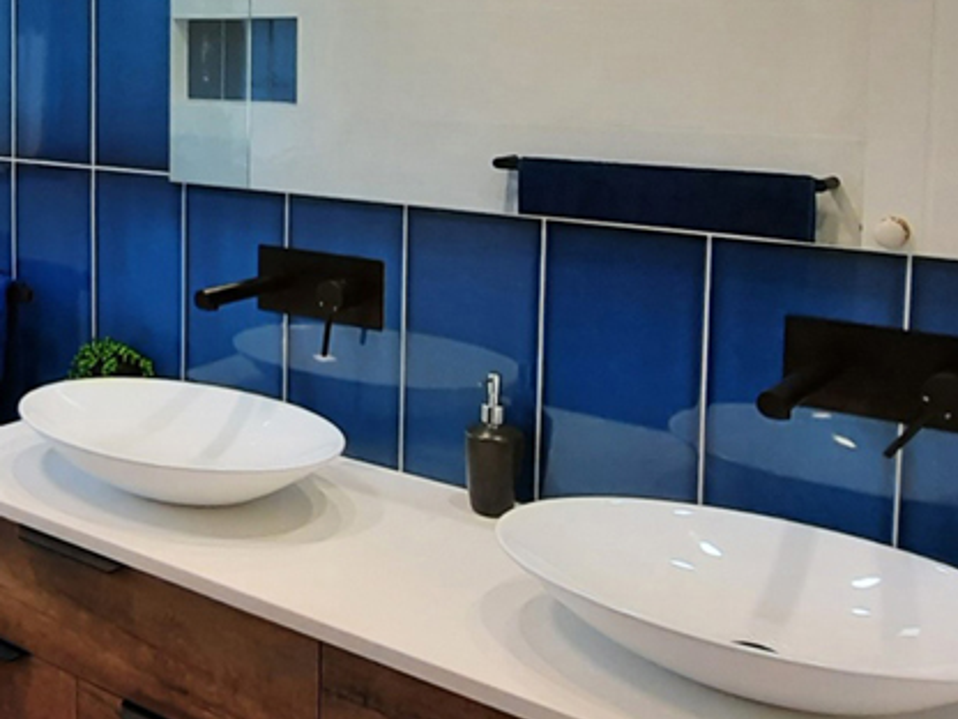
(1) How far away from the viewer does pixel (341,379) sit? In feet, please. Reply in plain English.
Solution: The depth is 7.6 ft.
(2) What's the front-to-back distance from the white oval vessel sink @ (779,604) to the soap dispenser pump @ (493,457), relative to the camera? In feet, please. Reply in plain English.
Solution: Around 0.9 ft, I think.
(3) which one is more distant pixel (920,611) or pixel (491,199)
Reply in plain English.
Solution: Pixel (491,199) is more distant.
(4) does the camera sit more than 3 ft from pixel (696,77)
Reply YES or NO.
Solution: YES
(5) What is the Euclidean distance between the white oval vessel sink @ (779,604) and pixel (920,611)? In feet, please. Reply in plain English.
Solution: My estimate is 0.5 ft.
